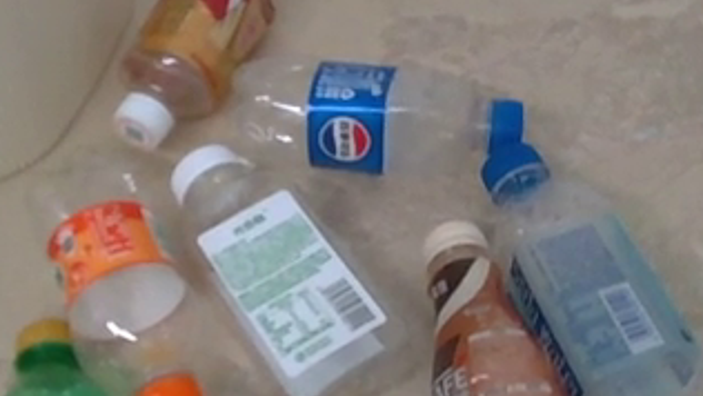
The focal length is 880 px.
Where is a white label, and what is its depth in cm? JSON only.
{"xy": [285, 276], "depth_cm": 41.7}
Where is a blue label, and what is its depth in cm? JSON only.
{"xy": [370, 116], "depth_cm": 45.5}
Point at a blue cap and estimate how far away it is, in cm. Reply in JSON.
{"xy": [515, 172], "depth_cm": 44.4}
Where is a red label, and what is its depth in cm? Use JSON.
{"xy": [199, 27], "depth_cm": 50.2}
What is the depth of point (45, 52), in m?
0.49
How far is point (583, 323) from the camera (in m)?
0.38
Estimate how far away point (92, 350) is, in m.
0.40
